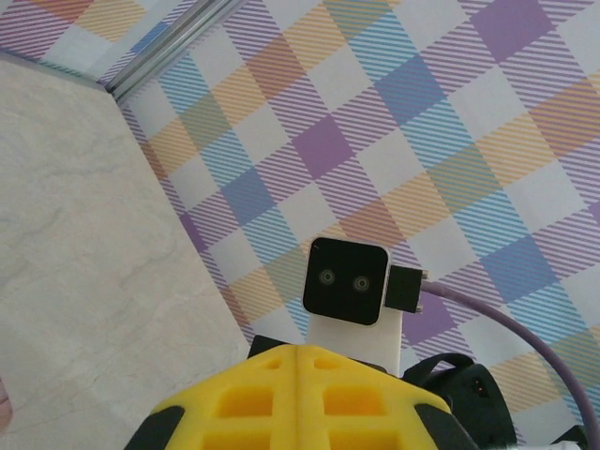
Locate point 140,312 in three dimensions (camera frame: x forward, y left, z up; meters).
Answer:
(0.505, 0.213, -0.119)

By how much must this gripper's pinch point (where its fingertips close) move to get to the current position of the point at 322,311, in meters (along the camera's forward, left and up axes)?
(0.101, -0.014, -0.010)

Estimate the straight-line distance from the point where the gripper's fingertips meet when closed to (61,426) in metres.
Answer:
0.375

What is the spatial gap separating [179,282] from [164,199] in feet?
0.583

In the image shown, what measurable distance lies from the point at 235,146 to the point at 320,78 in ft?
0.681

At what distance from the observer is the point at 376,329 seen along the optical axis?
0.187m

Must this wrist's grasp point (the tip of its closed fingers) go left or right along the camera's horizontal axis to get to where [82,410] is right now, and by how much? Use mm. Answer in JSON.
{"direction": "left", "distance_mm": 218}

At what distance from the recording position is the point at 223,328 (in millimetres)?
645

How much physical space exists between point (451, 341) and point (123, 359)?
20.91 inches

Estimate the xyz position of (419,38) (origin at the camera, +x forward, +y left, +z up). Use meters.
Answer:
(0.619, -0.212, 0.318)

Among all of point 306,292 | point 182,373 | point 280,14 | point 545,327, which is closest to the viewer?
point 306,292

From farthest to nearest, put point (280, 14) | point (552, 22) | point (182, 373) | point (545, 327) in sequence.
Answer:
point (280, 14) > point (545, 327) > point (552, 22) > point (182, 373)

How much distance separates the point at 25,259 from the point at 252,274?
40.8 cm

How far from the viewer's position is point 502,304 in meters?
0.625

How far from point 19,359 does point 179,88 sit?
0.578 meters

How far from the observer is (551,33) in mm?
564

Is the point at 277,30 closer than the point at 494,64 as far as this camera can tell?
No

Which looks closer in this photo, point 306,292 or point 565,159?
point 306,292

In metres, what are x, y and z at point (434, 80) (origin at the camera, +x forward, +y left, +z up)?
(0.619, -0.237, 0.247)

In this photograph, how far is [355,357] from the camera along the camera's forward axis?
18.8 centimetres

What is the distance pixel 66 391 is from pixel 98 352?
2.20 inches

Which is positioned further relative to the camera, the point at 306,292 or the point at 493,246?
the point at 493,246

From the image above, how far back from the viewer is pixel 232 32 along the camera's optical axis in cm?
71.2

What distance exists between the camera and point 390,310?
18.7 cm

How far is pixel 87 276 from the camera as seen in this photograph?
46.1 centimetres

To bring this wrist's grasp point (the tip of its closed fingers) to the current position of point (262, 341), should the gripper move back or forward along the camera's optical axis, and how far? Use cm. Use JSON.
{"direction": "forward", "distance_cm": 10.0}

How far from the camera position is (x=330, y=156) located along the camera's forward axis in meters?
0.681
